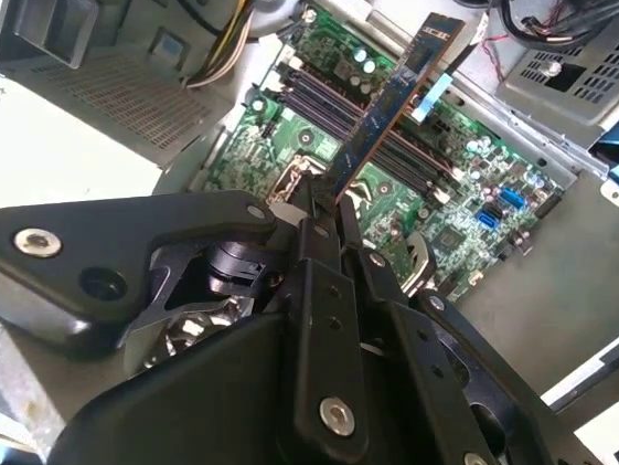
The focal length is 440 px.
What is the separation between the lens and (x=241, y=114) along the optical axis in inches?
13.34

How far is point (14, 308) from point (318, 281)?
0.05 m

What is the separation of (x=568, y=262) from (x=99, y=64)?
33.6 cm

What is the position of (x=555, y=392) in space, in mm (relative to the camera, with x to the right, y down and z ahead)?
(134, 87, 238)

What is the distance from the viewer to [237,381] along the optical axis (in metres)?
0.07

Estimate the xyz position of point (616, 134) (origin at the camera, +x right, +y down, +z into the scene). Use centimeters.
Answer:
(13.6, -4.3, 19.0)

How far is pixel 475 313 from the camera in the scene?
1.210 ft

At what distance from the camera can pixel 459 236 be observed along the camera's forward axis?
1.199ft

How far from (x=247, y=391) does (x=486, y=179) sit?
31.7 cm

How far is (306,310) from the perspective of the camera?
82mm

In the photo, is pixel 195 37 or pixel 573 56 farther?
pixel 195 37

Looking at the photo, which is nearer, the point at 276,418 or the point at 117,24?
the point at 276,418

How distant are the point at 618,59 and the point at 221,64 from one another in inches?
9.42

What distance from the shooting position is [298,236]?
0.12 m

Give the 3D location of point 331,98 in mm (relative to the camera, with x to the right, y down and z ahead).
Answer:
(16, -95, 307)

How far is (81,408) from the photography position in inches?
2.38

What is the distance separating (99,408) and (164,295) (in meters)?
0.04

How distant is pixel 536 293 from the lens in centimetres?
31.9

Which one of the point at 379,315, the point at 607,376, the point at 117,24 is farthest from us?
the point at 117,24

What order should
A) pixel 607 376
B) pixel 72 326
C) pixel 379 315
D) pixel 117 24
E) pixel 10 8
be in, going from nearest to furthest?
pixel 72 326, pixel 379 315, pixel 10 8, pixel 607 376, pixel 117 24

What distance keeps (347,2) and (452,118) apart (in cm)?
11.2

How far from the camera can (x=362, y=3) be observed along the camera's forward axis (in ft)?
0.97
